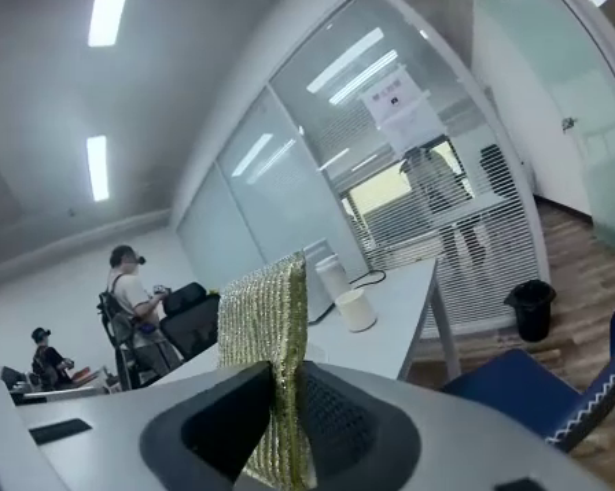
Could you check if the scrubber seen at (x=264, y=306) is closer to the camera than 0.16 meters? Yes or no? yes
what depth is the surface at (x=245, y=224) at 2.3 meters
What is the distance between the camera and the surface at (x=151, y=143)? 2.2 meters
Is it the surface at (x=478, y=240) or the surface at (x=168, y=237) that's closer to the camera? the surface at (x=478, y=240)
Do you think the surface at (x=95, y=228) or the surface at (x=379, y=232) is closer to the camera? the surface at (x=379, y=232)
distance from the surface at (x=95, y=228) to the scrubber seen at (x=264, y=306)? 4.3 meters
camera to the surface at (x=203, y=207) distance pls 2.8 meters
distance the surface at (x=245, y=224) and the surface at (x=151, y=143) 1.8 meters
